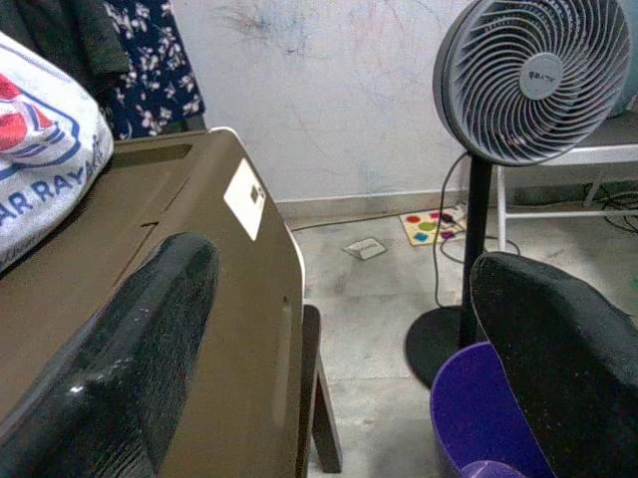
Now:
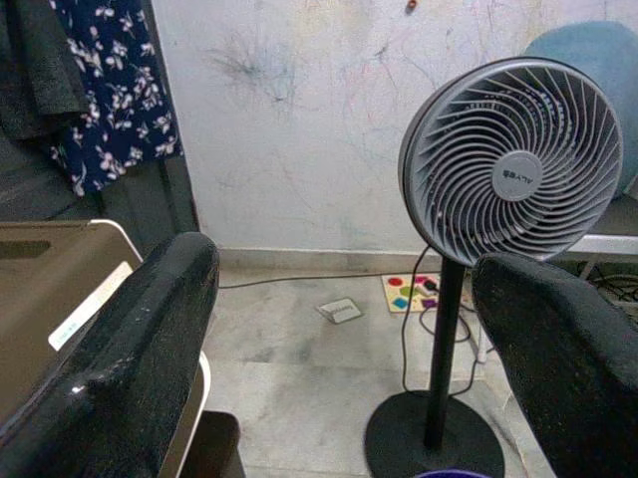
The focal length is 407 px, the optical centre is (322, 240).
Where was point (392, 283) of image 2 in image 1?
[410, 220]
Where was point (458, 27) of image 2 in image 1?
out of view
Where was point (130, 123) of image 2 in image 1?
[158, 84]
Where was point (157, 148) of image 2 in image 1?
[184, 107]
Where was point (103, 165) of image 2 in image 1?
[144, 123]
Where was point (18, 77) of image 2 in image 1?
[71, 38]
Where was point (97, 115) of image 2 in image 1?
[134, 75]
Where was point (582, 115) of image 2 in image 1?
[596, 14]
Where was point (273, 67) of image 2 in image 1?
[283, 19]
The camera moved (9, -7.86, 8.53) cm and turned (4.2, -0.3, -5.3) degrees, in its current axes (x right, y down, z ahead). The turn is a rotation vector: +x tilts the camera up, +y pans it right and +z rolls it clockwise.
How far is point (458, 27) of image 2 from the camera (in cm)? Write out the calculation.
In image 1: out of view, so can't triangulate
Estimated depth ≈ 109.9 cm
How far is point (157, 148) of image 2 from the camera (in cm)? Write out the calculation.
In image 1: (184, 107)
Lens distortion: small
With the camera's turn undone = (184, 107) rotated by (-4.2, 0.3, 5.3) degrees = (201, 128)
Shift in x = 201 − 157 = 44 px
Pixels from centre = 201 − 322 = -121 px
Depth = (focal length × move right − pixels from centre × move ahead) / shift = (407 × 9 − (-121) × 8.53) / 44 = (3663 − (-1032.13)) / 44 = 4695.13 / 44 = 106.7 cm
